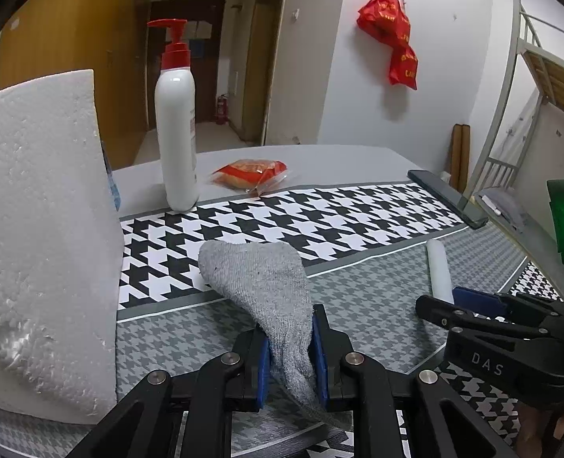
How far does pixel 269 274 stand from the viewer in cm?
11.9

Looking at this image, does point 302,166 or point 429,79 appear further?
point 429,79

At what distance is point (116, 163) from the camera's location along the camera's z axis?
1.497 m

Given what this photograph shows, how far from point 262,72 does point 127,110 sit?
1418 mm

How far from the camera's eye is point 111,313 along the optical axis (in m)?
0.130

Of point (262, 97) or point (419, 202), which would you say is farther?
point (262, 97)

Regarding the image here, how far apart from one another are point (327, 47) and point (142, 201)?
125.7 cm

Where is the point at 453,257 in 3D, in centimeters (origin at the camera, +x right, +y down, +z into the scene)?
(19.7, 2.9, 22.9)

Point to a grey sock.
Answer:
(261, 278)

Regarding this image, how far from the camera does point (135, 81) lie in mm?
1999

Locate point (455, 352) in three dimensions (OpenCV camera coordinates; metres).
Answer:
(0.089, 0.062, 0.089)

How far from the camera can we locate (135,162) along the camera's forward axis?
2104mm

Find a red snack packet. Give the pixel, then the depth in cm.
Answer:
(249, 171), 28.0 cm

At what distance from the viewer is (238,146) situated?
8.308 feet

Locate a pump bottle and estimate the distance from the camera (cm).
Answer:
[177, 132], 19.2 cm

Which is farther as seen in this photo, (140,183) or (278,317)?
(140,183)

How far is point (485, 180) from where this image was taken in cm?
107.8

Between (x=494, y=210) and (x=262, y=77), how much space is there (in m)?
2.411

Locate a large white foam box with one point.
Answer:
(41, 231)

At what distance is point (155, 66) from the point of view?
247.7 cm

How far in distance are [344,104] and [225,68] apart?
265.6 centimetres
